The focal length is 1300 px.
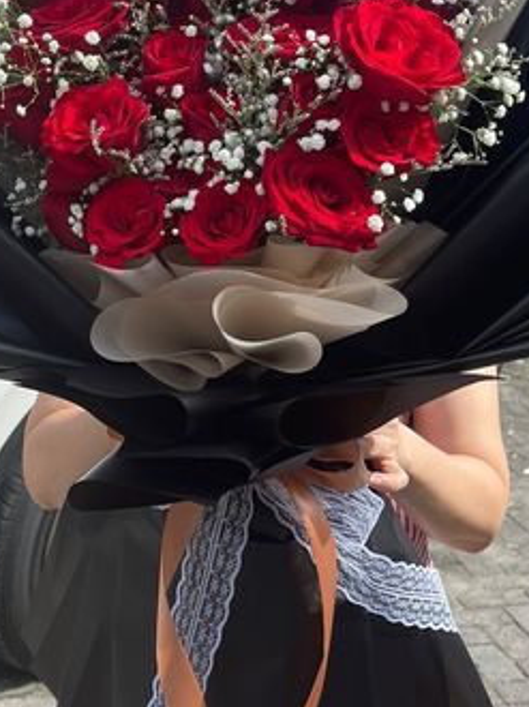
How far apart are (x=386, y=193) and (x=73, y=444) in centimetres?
56

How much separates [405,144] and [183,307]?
25cm

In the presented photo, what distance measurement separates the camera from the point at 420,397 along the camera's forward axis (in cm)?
125

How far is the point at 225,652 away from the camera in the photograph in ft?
4.62

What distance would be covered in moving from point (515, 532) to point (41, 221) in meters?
4.15

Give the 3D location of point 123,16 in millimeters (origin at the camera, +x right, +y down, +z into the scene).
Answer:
(-132, -314, 1188)

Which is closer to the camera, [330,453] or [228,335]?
[228,335]

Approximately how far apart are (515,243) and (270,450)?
0.99ft

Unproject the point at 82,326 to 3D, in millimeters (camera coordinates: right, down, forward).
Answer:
(-173, -26, 1230)

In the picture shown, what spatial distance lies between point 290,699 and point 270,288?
1.60 feet

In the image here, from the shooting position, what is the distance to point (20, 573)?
3319mm

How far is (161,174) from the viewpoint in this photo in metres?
1.19

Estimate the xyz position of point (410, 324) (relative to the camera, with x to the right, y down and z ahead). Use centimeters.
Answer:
(14, -3, 124)

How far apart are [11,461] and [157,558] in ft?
6.05

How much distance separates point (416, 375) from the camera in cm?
119

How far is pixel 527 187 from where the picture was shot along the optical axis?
1176 millimetres

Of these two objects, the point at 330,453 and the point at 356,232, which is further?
the point at 330,453

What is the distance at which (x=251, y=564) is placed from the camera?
1.39m

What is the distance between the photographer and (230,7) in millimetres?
1208

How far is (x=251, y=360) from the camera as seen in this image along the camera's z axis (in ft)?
3.78
